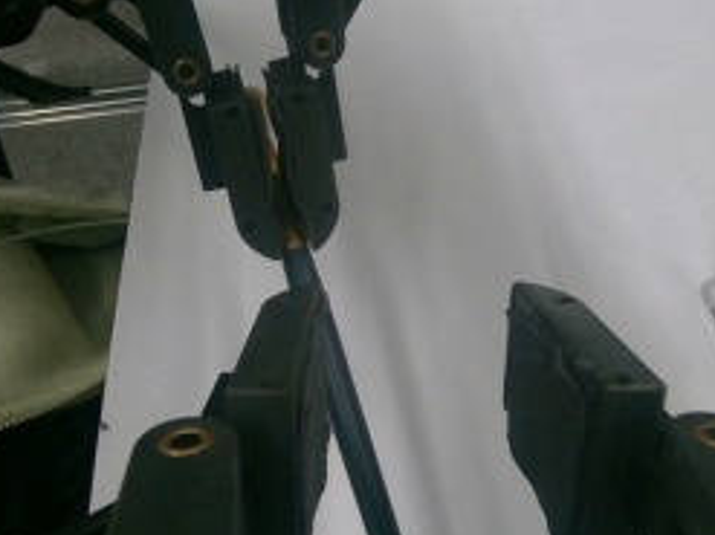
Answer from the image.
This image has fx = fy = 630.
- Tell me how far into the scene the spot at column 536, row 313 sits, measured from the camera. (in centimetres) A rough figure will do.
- 9 centimetres
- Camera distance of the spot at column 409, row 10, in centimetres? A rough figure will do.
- 32 centimetres
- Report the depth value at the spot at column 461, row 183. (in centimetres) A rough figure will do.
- 26 centimetres
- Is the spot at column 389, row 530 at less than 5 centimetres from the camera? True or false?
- false
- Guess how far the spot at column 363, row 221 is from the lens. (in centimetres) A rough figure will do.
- 25 centimetres
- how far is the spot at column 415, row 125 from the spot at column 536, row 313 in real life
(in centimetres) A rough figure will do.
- 20 centimetres
